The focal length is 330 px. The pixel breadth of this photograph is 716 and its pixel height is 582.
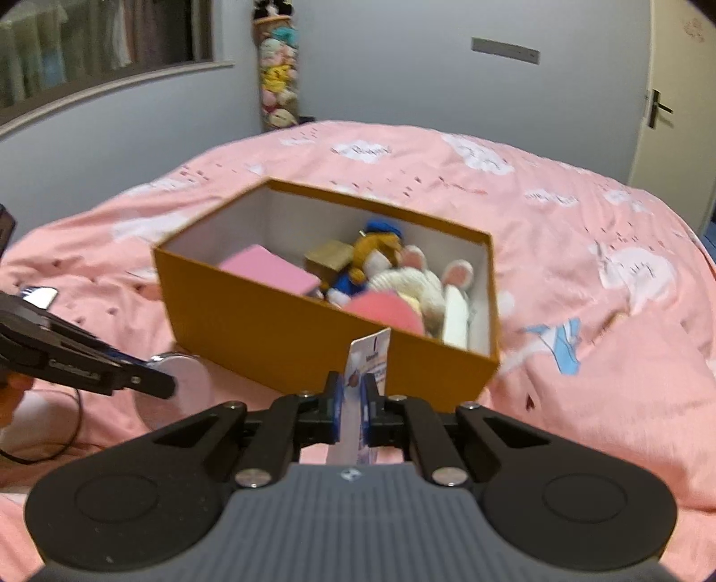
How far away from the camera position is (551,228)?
1.552 feet

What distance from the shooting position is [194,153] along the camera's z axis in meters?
1.66

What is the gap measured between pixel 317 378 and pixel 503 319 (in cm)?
20.9

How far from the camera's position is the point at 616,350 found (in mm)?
248

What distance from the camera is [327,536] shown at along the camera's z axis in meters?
0.04

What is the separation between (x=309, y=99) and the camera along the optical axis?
209.2 centimetres

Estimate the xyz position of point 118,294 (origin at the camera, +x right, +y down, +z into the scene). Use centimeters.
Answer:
(-27.9, -0.9, 32.9)

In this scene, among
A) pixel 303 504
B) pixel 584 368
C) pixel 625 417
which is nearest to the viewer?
pixel 303 504

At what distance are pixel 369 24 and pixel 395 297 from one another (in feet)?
7.34

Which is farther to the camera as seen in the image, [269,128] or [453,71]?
[269,128]

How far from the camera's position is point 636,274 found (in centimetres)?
40.4

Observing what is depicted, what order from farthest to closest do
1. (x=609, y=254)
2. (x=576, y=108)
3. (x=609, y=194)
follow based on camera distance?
(x=576, y=108)
(x=609, y=194)
(x=609, y=254)

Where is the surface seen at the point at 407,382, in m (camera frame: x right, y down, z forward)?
(0.040, 0.059, 0.237)

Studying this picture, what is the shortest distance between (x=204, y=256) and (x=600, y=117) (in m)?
2.26

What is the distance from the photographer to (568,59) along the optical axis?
1.28m

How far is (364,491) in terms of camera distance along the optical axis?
0.173ft

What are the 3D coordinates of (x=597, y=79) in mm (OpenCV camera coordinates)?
(1481, -1342, 1252)

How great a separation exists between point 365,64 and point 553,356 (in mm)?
2235

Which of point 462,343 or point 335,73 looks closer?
point 462,343

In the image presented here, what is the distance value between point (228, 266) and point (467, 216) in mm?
361

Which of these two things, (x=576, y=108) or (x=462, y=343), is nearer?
(x=462, y=343)

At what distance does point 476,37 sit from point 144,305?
2.20m

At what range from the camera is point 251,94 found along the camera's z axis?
192.0 centimetres
